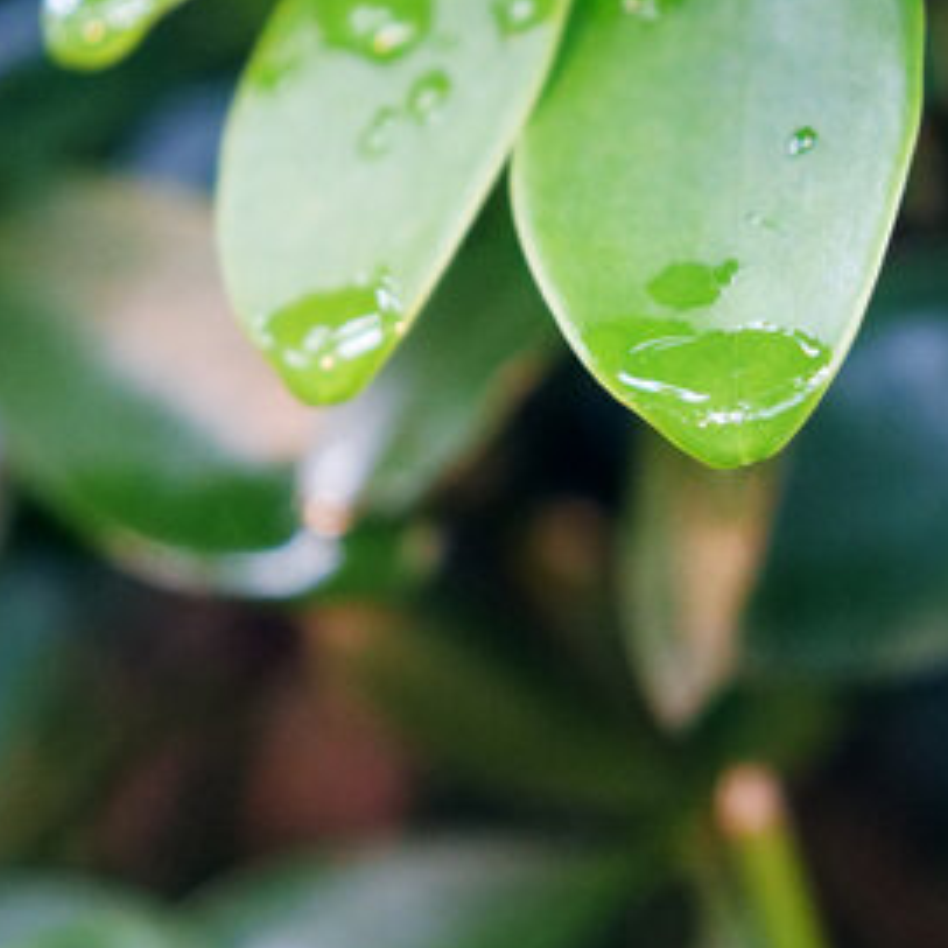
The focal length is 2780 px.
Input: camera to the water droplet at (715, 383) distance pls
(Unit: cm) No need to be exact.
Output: 20 centimeters.
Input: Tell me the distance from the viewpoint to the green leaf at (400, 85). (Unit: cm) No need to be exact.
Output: 24 centimeters.
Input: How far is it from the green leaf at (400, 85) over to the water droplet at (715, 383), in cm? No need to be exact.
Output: 5 centimeters.
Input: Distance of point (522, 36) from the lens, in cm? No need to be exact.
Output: 23 centimeters.
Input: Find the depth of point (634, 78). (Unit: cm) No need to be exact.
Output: 23 centimeters.
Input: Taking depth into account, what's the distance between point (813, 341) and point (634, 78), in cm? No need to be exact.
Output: 3 centimeters.
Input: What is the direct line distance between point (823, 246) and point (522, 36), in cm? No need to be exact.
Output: 4 centimeters.
